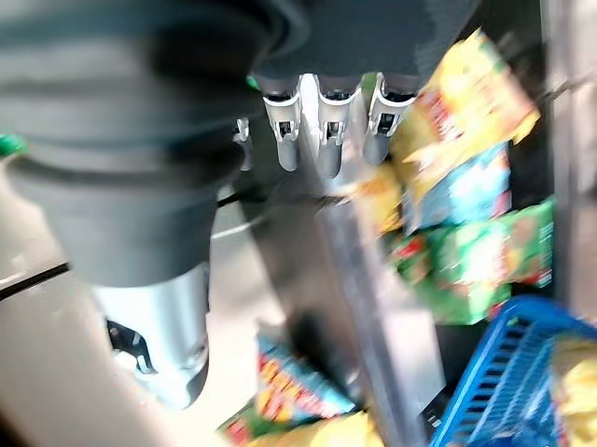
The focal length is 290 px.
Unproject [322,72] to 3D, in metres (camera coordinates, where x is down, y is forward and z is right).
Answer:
(-0.050, 0.088, 0.011)

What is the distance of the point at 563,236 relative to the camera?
48.7 centimetres

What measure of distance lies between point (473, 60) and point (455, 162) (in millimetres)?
146

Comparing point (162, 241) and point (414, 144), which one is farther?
point (414, 144)

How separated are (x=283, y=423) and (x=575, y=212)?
0.586 meters

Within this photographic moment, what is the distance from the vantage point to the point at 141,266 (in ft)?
0.223

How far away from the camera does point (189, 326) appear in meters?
0.089

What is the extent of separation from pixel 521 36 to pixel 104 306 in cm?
56.7

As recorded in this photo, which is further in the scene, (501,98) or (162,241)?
(501,98)

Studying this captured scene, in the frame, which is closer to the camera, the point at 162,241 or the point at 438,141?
the point at 162,241

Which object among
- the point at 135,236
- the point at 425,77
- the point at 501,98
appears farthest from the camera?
the point at 501,98

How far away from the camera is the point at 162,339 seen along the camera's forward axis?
87 millimetres

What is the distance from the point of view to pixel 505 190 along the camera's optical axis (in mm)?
489

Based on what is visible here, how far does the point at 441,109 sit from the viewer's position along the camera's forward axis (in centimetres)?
44.3

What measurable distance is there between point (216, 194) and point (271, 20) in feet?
0.120

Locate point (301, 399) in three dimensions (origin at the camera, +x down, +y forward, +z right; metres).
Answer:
(0.264, 0.479, 0.027)

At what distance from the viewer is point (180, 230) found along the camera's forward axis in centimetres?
6.6

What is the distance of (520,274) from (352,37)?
0.596 metres

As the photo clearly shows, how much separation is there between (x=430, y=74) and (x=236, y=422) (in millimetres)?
628

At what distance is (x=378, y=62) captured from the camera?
85mm

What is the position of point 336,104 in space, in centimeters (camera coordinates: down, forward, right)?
(-6.2, 13.7, 2.4)

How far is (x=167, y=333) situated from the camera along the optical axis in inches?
3.39

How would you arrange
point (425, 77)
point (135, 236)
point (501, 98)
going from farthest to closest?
1. point (501, 98)
2. point (425, 77)
3. point (135, 236)
